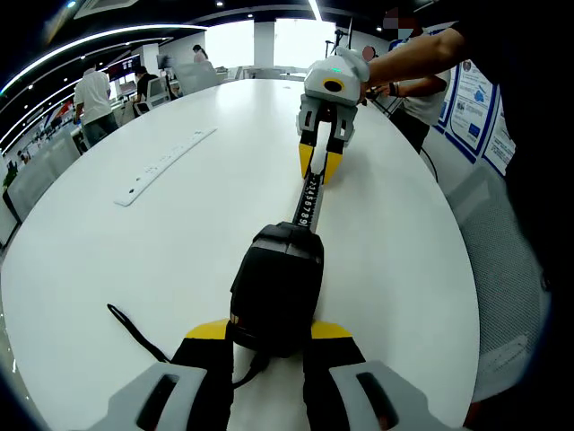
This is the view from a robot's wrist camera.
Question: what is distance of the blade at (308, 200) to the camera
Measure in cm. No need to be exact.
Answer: That's 24 centimeters.

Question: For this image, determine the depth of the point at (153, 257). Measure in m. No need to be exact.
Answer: 0.18 meters.

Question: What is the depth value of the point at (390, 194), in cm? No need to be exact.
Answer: It's about 28 centimeters away.

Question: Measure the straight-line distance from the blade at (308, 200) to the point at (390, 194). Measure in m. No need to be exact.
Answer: approx 0.16 meters

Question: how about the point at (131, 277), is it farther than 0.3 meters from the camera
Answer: Nope.

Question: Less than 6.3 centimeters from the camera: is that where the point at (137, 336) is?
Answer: Nope.

